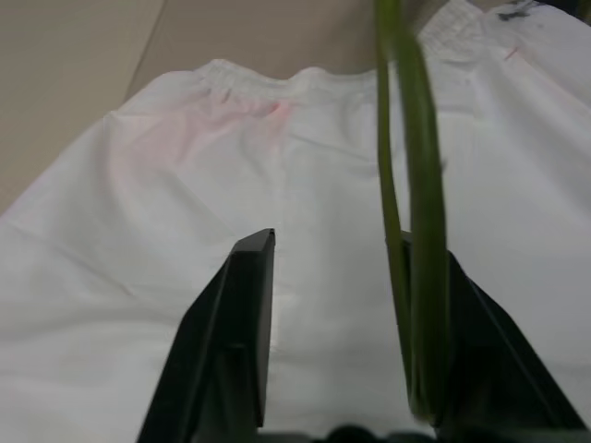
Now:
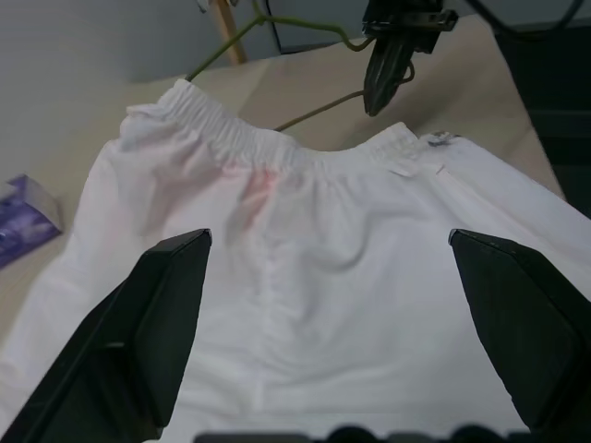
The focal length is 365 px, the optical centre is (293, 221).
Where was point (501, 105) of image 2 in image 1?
out of view
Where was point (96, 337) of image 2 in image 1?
on the gripper
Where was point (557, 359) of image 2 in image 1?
on the gripper
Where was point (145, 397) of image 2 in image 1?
on the gripper
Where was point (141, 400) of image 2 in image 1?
on the gripper
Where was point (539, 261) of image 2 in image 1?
on the gripper
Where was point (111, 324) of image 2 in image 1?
on the gripper
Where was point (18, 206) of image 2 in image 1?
out of view
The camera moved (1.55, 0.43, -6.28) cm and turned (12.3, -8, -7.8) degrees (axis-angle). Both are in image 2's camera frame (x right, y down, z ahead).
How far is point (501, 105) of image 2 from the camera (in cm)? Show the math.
In image 1: out of view, so can't triangulate
Depth: about 40.0 cm
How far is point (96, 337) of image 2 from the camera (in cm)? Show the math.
In image 1: it moves with the camera, so can't triangulate
Depth: about 5.9 cm
